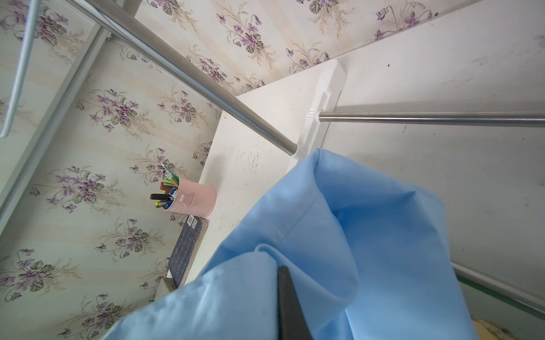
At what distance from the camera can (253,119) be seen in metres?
0.277

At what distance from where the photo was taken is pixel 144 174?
2.092 ft

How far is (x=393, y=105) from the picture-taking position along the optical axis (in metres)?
0.315

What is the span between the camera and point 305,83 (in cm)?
48.4

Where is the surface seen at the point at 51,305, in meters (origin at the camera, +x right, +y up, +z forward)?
(-0.584, -0.333, 0.500)

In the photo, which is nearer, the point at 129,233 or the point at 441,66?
the point at 441,66

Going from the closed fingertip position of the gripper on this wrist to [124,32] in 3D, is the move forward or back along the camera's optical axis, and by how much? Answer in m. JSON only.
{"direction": "forward", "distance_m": 0.078}

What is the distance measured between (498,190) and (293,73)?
0.496 meters

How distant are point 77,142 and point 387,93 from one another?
0.766m

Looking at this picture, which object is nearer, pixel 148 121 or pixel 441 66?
pixel 441 66

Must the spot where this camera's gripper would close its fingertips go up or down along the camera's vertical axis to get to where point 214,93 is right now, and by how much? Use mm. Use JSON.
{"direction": "up", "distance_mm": 137}

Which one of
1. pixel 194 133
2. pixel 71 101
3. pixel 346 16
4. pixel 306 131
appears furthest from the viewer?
pixel 194 133

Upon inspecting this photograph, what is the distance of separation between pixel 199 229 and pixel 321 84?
0.488 meters

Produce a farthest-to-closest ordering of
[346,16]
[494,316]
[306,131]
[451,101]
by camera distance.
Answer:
[346,16]
[306,131]
[451,101]
[494,316]

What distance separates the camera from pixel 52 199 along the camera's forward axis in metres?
0.497

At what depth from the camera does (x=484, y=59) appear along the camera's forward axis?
25.6 centimetres

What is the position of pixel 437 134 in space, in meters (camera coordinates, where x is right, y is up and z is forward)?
(0.224, 0.044, 0.262)

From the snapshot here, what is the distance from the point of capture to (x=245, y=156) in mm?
547

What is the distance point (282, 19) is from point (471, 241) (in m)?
0.505

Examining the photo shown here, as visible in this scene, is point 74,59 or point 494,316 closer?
point 494,316

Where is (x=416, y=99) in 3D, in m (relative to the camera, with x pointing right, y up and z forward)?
(0.220, 0.101, 0.296)

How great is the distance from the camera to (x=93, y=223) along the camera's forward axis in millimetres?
554

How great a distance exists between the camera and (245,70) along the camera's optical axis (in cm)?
62.3

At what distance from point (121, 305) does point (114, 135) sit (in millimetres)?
501

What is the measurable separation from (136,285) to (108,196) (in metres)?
0.289

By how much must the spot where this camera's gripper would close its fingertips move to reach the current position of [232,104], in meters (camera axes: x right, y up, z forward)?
(-0.056, 0.131, 0.158)

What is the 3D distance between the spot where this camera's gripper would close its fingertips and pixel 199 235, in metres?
0.526
